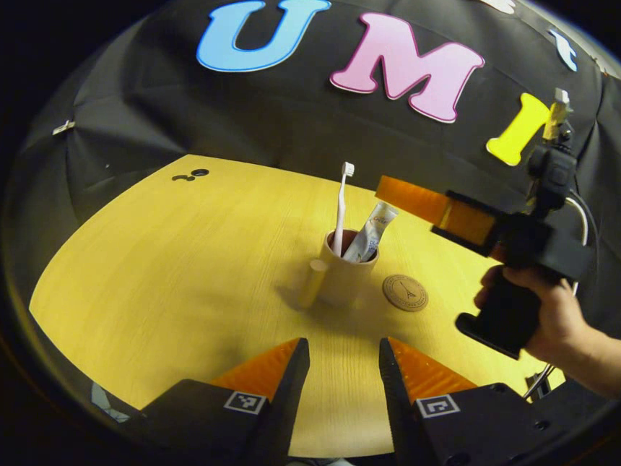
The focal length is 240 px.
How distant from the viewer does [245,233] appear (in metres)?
0.42

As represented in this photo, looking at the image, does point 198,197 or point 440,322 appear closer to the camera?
point 440,322

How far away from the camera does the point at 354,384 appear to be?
223 millimetres

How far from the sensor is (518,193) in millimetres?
556

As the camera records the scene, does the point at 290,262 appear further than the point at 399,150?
No

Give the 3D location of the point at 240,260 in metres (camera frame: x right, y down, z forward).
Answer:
(-0.116, 0.050, 0.367)

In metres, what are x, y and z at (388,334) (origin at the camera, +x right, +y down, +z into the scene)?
(0.110, 0.169, 0.296)

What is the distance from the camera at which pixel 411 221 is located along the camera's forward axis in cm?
59.8

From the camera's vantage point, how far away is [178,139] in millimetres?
621

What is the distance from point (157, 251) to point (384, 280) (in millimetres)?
409

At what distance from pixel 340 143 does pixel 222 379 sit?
63.3cm

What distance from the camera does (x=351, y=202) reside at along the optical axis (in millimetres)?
609

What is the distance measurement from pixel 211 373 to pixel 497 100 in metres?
0.87

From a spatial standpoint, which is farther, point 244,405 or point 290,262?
point 290,262

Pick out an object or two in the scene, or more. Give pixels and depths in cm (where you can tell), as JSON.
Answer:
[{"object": "wooden desktop", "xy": [177, 263], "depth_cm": 33.0}, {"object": "black cloth wall", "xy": [293, 133], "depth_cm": 59.1}, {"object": "toothpaste tube", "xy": [370, 230], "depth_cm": 30.5}, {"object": "round brown coaster", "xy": [405, 293], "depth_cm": 36.8}, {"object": "white toothbrush", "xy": [341, 209]}, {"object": "tan cup", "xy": [344, 275], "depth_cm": 29.3}]

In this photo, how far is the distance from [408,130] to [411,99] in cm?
10.2

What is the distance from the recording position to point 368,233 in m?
0.30

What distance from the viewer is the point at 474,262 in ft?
1.62
